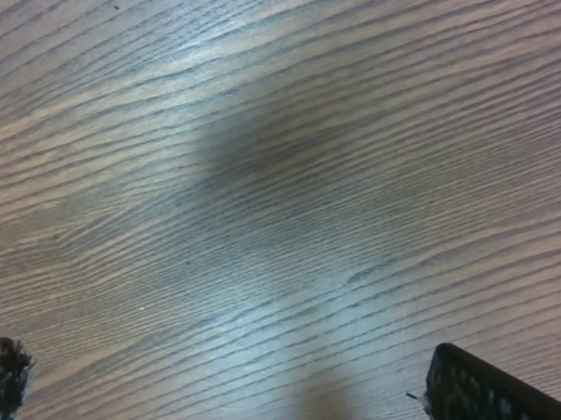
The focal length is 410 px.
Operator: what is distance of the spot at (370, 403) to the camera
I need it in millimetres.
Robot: 307 millimetres
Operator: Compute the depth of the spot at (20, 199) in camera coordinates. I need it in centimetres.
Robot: 23.9 centimetres
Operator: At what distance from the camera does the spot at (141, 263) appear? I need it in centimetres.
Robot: 25.9 centimetres
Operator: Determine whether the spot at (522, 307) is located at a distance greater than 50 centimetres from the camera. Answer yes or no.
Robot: No
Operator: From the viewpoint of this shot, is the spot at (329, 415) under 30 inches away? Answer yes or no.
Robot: Yes
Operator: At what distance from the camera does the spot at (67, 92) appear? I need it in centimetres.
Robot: 22.1 centimetres
